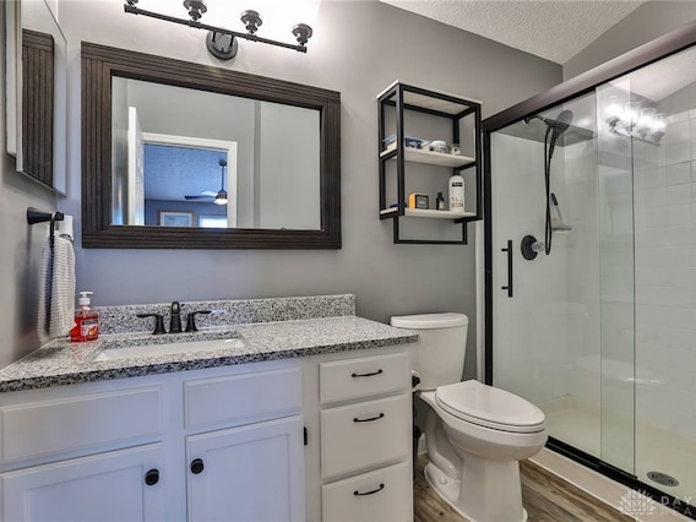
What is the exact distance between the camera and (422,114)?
2109 mm

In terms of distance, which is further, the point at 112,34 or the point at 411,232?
the point at 411,232

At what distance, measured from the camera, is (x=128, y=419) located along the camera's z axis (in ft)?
3.33

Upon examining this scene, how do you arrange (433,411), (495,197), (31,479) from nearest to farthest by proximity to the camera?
(31,479) < (433,411) < (495,197)

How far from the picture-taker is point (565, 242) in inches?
90.5

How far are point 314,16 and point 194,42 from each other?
0.58 metres

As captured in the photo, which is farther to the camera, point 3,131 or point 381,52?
point 381,52

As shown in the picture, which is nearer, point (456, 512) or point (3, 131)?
point (3, 131)

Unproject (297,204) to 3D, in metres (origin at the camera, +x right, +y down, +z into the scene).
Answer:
(-0.24, -0.27, 1.79)

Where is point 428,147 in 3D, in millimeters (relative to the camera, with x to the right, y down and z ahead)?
(436, -611, 1981)

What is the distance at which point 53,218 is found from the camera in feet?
3.86

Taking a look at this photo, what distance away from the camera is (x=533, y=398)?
2301 millimetres

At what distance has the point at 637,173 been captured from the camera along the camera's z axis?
201 cm

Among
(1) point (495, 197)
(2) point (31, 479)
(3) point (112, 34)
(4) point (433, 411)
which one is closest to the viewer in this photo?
(2) point (31, 479)

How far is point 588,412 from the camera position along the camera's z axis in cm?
218

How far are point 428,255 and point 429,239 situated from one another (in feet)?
0.30

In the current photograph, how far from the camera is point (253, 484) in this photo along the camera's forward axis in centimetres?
115

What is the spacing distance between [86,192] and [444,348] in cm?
169

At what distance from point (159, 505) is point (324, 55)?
75.9 inches

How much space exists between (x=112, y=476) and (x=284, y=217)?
3.71ft

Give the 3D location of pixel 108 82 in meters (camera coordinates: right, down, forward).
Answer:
(-0.93, -0.69, 1.48)

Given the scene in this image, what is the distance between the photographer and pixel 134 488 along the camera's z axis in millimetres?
1023

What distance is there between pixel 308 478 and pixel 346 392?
0.30m
